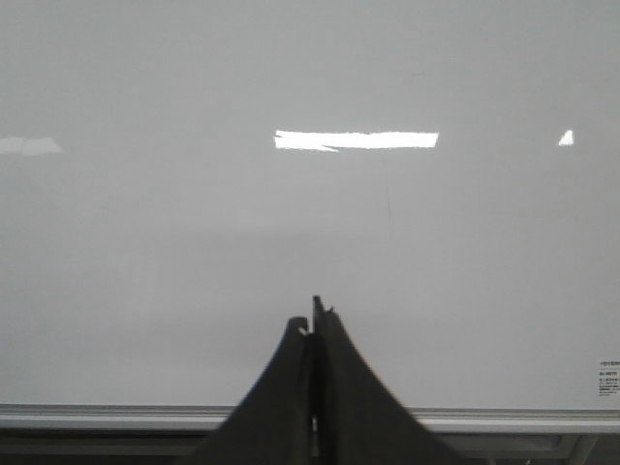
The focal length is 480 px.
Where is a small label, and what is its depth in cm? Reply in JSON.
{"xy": [609, 376], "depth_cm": 36.6}
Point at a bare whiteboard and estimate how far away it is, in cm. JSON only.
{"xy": [195, 272], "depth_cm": 36.3}
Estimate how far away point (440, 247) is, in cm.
35.7
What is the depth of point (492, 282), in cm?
35.9
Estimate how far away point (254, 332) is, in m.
0.367
